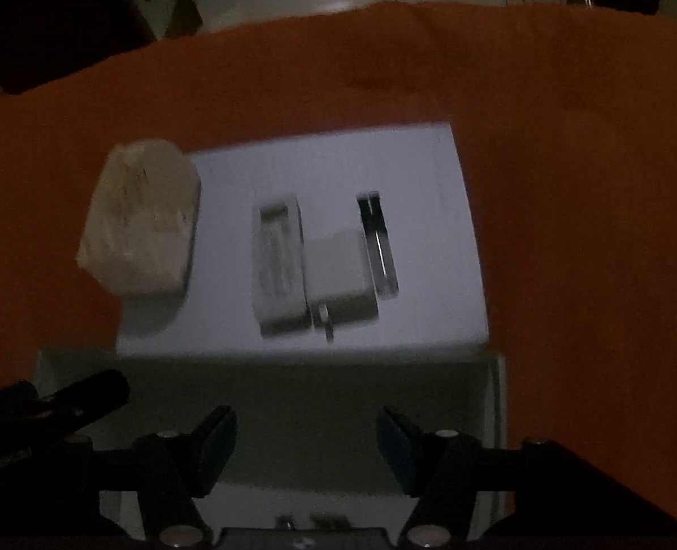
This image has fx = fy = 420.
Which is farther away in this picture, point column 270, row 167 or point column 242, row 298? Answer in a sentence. I think point column 270, row 167.
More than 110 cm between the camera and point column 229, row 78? no
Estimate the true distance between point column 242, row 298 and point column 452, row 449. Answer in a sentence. My estimate is 31.9 cm.
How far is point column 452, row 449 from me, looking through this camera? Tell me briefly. Estimated at 8.7 cm.
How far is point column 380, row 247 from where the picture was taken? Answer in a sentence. Point column 380, row 247 sits about 38.0 cm away.
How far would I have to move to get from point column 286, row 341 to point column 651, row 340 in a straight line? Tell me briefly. About 35.3 cm.
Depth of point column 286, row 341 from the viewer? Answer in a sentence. I'd estimate 35.8 cm.
